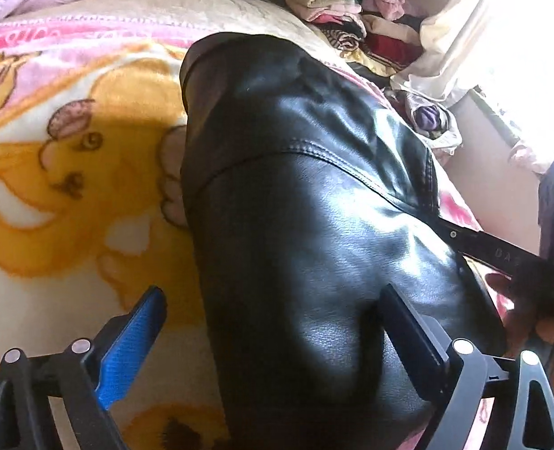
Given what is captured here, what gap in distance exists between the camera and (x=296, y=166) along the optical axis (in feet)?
0.401

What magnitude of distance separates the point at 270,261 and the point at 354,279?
3.8 cm

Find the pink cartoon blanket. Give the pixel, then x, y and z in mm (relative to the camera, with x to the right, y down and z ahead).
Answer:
[47, 182], at (-171, -30, 151)

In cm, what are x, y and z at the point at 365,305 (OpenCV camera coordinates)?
(3.8, 3.4, 11.0)

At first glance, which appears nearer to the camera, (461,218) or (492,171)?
(461,218)

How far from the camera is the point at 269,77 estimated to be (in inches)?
5.83

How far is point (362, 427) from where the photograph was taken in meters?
0.082

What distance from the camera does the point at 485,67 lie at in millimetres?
1188

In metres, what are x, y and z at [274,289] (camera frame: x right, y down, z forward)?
(-0.001, 0.024, 0.101)

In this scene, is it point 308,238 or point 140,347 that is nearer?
point 140,347

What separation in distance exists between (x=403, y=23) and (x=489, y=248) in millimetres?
1811

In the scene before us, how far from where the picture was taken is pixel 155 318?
10.1 cm

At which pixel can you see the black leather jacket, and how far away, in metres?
(307, 209), 0.117 metres

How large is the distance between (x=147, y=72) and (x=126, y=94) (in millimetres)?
60

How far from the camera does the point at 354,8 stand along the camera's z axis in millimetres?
1132

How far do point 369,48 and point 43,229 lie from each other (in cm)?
170.1

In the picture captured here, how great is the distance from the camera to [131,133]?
8.53 inches

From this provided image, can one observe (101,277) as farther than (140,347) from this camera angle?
Yes

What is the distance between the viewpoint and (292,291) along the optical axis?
101 mm
